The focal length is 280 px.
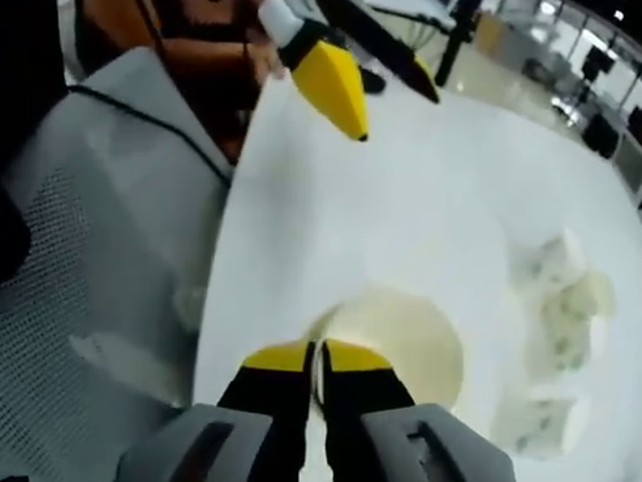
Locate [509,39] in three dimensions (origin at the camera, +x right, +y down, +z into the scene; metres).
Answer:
(3.175, -3.205, 2.813)

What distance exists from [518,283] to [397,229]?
0.539 feet

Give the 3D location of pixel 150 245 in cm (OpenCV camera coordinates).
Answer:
(-13.6, 0.6, 19.2)

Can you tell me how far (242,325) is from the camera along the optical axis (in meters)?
0.210

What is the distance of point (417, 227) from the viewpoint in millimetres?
283

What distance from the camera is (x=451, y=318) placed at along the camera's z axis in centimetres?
23.4

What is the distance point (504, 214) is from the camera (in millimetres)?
315

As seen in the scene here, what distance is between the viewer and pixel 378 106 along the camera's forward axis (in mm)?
397

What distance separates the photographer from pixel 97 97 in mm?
131

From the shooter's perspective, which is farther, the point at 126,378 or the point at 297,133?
the point at 297,133

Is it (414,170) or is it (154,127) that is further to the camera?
(414,170)

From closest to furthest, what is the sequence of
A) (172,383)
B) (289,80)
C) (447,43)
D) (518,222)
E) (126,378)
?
(126,378) → (172,383) → (518,222) → (289,80) → (447,43)

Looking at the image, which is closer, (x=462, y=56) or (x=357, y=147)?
(x=357, y=147)

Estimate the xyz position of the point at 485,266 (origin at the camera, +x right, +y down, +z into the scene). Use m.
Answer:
(0.182, 0.031, 0.269)

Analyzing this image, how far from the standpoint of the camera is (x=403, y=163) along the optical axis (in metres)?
0.332

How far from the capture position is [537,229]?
12.29 inches

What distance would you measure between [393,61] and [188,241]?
0.796 feet

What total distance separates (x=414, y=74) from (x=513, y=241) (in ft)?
0.792

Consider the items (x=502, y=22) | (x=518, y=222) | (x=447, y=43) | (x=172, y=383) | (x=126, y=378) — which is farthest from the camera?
(x=502, y=22)

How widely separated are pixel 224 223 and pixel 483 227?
0.968 ft

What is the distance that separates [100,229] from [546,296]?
41.8 centimetres

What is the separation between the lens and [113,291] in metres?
0.154

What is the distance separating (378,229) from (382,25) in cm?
19.3
